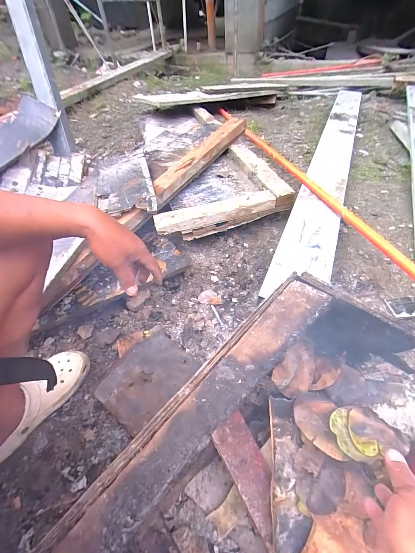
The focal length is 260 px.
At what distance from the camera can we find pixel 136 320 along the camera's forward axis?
77.8cm

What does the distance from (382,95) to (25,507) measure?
302.9 cm

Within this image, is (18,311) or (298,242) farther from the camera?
(298,242)

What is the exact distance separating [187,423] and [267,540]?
255 millimetres

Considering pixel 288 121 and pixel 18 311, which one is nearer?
pixel 18 311

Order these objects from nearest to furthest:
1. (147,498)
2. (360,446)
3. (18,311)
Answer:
(147,498), (360,446), (18,311)

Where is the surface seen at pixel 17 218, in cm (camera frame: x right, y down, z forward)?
(-25.2, -7.7, 34.2)

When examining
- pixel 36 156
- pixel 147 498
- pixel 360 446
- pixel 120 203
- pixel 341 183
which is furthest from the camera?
pixel 36 156

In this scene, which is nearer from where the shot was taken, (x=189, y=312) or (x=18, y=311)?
(x=18, y=311)

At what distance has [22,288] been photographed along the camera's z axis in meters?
0.41

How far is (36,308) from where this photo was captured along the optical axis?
43.8cm

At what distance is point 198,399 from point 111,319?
531mm

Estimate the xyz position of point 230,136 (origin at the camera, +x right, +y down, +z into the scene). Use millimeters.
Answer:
(100, -618, 1133)

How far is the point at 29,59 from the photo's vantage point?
1.23m

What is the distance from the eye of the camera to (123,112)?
2.03m

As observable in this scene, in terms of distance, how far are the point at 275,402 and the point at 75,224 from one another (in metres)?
0.42

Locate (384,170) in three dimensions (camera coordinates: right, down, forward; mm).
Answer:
(843, -504, 1227)

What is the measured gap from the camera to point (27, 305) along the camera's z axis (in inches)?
16.81

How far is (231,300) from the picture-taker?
31.55 inches

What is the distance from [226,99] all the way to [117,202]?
1.42 meters

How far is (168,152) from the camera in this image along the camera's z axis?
1.23m

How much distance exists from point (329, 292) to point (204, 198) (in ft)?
2.33

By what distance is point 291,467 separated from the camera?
413 millimetres
